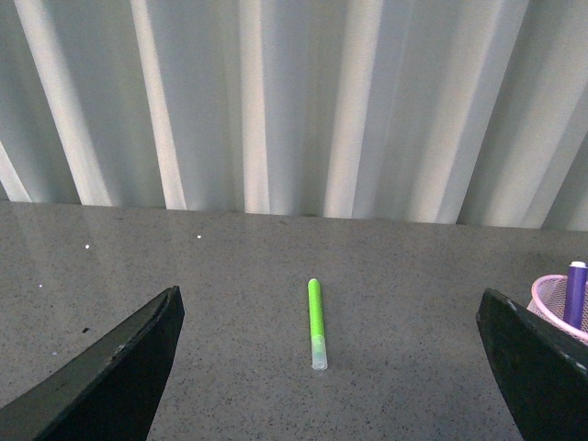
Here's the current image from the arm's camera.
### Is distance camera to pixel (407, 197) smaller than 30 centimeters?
No.

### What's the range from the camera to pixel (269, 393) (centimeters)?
36.4 centimeters.

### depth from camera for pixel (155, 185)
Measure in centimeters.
68.2 centimeters.

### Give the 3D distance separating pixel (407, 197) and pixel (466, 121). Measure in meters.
0.175 meters.

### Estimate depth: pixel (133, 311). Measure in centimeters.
45.2 centimeters.

